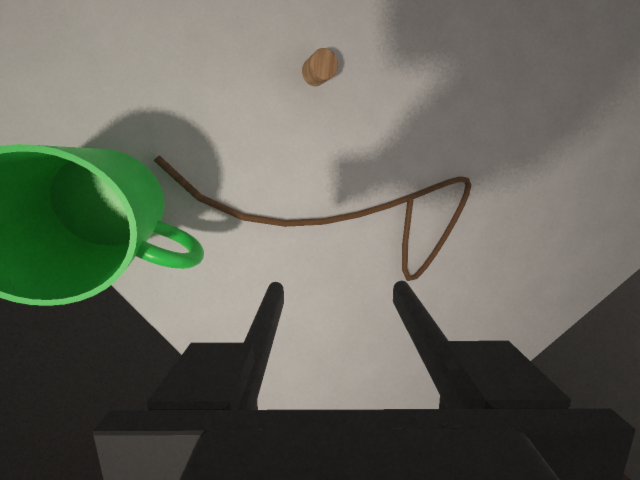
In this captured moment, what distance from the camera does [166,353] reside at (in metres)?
1.085

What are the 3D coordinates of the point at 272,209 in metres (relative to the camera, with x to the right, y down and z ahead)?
(-0.043, -0.028, 0.282)

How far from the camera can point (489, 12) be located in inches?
11.91

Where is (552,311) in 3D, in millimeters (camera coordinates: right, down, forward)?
(344, 106, 456)

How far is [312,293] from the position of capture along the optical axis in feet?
1.041

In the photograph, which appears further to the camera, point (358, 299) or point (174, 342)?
point (358, 299)

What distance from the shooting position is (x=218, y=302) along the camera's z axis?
287mm

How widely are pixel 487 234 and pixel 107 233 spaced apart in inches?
15.50

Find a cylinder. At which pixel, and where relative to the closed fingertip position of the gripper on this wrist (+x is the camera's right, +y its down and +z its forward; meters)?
(320, 67), offset (-0.008, -0.158, 0.093)

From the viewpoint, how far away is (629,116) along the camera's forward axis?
404 mm

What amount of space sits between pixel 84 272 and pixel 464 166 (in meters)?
0.353

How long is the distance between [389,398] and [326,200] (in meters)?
0.270

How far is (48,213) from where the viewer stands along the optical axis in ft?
0.714

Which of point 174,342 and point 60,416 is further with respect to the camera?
point 60,416

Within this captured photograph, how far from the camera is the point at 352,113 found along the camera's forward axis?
0.284 m

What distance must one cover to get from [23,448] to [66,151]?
1417 mm

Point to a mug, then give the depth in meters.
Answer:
(78, 222), 0.232 meters

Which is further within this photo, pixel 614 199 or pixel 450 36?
pixel 614 199

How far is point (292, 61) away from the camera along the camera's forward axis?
0.840ft
